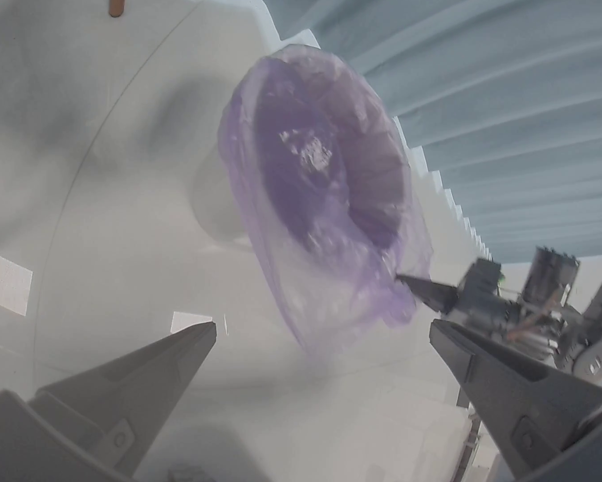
Q1. What's the depth to the spot at pixel (295, 74)? [millimeters]
A1. 172 mm.

Q2. Please compute the straight-line distance between the spot at pixel (208, 206) and the spot at pixel (161, 313). [millimeters]
A2. 174 mm.

Q3. Kindly provide the distance between the spot at pixel (121, 241) and the spot at pixel (390, 128). [millimeters]
A3. 395 mm.

Q4. How far apart, point to point, are the spot at pixel (295, 74) and the spot at pixel (367, 361)? [millimeters]
A4. 664 mm.

Q5. distance camera the spot at pixel (121, 241)
[millimeters]
A5. 272 mm.

Q6. What is the distance between the camera and the spot at pixel (161, 313)? [millimeters]
A6. 303 mm.

Q7. I want to know how far the spot at pixel (390, 128) is from the camera. [millimeters]
A7. 269 mm.

